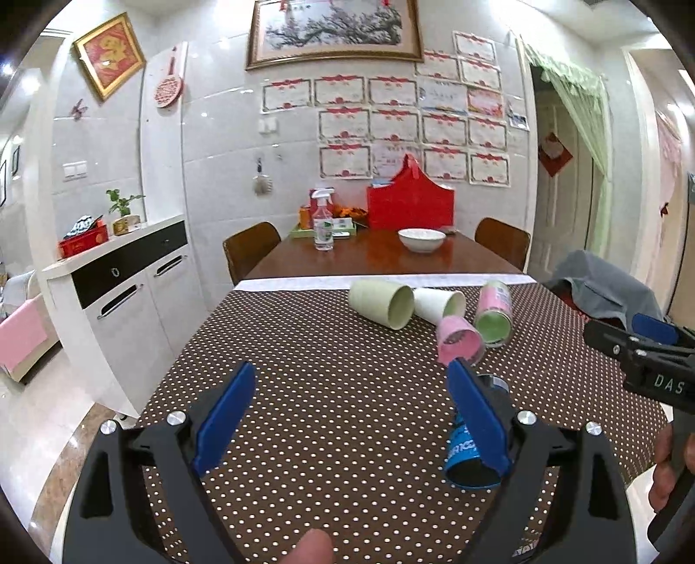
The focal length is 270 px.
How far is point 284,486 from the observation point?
0.21 m

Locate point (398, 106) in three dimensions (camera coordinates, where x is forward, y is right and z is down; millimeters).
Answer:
(1161, 263, -980)

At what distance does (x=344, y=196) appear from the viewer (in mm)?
1373

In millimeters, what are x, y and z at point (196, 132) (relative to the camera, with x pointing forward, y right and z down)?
(1193, -911, -938)

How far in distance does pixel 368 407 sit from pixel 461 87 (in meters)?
1.62

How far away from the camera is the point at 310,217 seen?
1.29 m

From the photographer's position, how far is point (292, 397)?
1.070 ft

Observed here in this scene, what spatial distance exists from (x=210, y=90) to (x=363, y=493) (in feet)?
6.00

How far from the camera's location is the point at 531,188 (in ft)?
4.29

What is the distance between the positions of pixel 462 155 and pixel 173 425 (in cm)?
159.1

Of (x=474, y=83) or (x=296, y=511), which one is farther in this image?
(x=474, y=83)

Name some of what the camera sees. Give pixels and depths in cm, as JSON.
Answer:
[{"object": "cup", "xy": [469, 451], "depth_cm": 18.6}]

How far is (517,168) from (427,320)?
1427 mm

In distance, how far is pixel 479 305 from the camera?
432 millimetres

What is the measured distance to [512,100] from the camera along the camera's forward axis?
1.08m

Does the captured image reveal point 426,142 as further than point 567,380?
Yes

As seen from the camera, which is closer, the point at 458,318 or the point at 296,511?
the point at 296,511

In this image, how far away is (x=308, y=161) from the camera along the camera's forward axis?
50.94 inches
